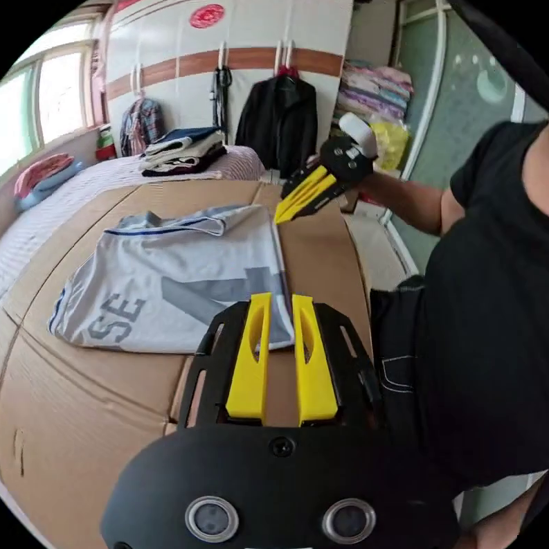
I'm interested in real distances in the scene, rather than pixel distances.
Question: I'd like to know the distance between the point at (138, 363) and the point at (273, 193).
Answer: About 65.9 cm, straight-line.

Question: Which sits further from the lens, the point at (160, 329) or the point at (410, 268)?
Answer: Farther: the point at (410, 268)

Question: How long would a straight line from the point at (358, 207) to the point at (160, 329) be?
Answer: Best guess: 241.0 cm.

